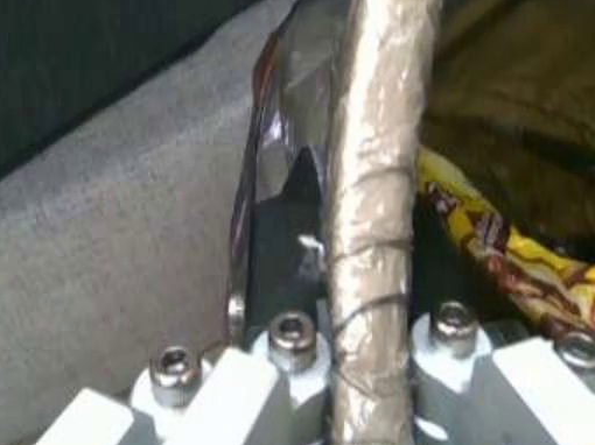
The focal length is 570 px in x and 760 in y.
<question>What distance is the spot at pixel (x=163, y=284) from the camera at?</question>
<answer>35.9 cm.</answer>
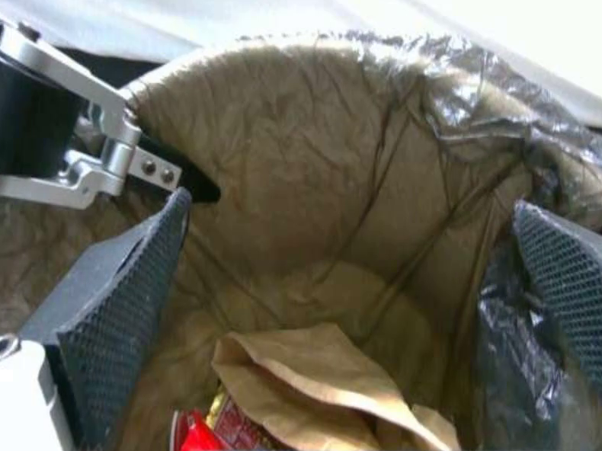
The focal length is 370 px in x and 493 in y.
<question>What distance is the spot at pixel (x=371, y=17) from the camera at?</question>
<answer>29.0 cm.</answer>
